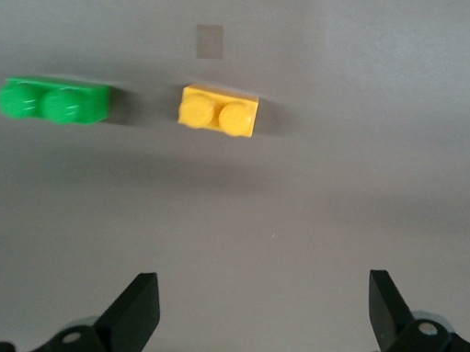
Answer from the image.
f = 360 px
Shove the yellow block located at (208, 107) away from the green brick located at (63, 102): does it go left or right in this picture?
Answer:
right
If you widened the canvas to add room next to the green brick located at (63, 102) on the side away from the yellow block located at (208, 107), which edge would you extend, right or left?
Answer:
left
